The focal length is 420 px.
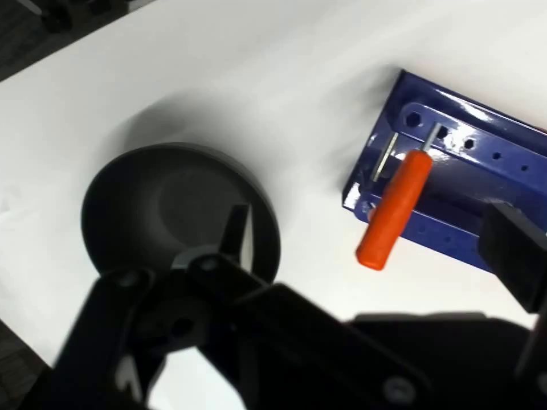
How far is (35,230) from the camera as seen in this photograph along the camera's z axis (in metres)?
0.475

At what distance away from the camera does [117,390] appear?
0.247ft

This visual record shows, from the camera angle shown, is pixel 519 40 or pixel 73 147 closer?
pixel 519 40

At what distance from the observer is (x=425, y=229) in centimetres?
35.1

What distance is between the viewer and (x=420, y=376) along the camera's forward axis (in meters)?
0.069

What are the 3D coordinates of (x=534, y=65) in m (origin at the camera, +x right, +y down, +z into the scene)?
(0.231, -0.124, 0.358)

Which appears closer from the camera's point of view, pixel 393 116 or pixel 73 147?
pixel 393 116

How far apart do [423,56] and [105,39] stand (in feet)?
0.972

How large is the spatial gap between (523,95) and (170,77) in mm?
331

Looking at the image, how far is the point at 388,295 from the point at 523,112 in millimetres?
231

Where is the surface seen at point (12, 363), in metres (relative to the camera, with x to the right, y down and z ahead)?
(-1.037, 0.634, 1.737)

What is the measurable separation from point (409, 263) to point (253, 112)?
230 millimetres

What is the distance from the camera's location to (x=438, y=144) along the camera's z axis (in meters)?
0.325

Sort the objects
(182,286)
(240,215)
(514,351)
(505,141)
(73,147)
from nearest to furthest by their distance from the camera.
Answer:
(514,351) → (182,286) → (240,215) → (505,141) → (73,147)

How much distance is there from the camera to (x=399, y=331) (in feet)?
0.291

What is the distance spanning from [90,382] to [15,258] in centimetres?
47.9

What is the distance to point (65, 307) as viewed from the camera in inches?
19.99

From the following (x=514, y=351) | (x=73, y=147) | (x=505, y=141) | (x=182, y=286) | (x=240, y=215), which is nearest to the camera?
(x=514, y=351)

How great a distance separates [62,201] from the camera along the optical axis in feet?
1.528

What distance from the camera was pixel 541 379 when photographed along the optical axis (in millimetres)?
65

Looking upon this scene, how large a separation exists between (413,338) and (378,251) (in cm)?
20.1

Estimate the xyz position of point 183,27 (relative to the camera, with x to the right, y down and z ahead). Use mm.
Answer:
(-83, -166, 397)

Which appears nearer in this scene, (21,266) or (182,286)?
(182,286)
